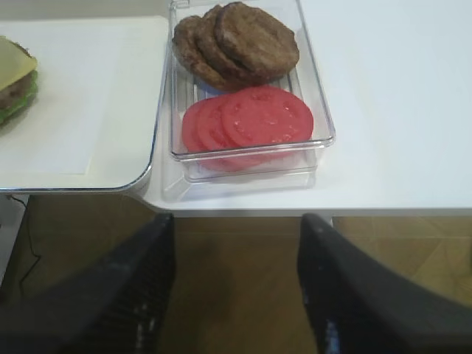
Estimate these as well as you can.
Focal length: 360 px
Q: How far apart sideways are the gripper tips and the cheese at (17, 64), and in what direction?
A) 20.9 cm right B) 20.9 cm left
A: B) 20.9 cm left
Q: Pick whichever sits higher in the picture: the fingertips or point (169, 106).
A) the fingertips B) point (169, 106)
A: B) point (169, 106)
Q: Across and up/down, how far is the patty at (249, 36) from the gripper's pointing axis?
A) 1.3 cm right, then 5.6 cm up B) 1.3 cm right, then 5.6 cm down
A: A) 1.3 cm right, then 5.6 cm up
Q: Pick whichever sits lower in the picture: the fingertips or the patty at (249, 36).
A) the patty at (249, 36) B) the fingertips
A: B) the fingertips
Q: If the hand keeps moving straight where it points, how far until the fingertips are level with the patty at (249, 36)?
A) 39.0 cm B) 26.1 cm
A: B) 26.1 cm
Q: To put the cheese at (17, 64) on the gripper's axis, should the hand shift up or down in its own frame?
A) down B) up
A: B) up
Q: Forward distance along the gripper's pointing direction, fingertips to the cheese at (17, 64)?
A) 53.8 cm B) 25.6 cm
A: B) 25.6 cm
